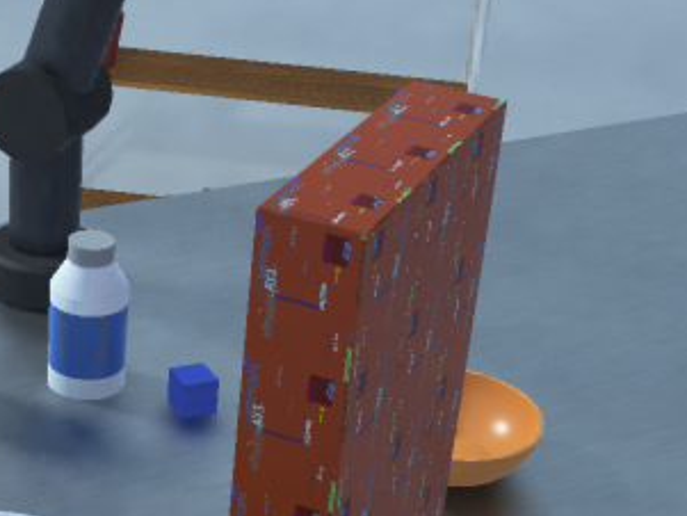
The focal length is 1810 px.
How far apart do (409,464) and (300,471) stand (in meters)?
0.122

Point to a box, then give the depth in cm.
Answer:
(350, 407), 79.4 cm

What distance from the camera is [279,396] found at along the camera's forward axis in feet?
2.627

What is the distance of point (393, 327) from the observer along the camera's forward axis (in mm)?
828

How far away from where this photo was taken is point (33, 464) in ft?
3.590

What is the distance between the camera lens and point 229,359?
124.2cm

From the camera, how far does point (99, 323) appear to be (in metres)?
1.149

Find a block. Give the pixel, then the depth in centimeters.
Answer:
[192,391], 115.8 centimeters

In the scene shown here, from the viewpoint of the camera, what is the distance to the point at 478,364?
1274 millimetres

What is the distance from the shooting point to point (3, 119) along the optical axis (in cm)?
122.9

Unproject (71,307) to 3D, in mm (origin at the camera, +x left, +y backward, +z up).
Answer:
(172, -1144, -31)

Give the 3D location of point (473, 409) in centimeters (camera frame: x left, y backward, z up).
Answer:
(-8.4, -118.1, -9.8)

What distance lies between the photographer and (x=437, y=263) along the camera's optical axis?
2.857 feet
